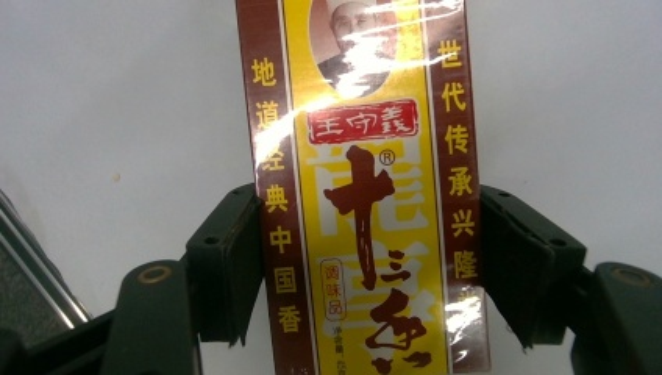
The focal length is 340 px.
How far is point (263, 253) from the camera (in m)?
0.079
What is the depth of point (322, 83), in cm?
7.7
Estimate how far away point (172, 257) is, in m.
0.117
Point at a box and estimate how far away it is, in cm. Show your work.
Location: (356, 77)
Edges: (258, 193), (477, 176)
Size in pixels = sqrt((477 - 258)^2 + (193 - 176)^2) = 220 px
True size: about 5.1 cm
Distance from the camera = focal length * true size / size in pixels = 340 * 5.1 / 220 = 7.9 cm
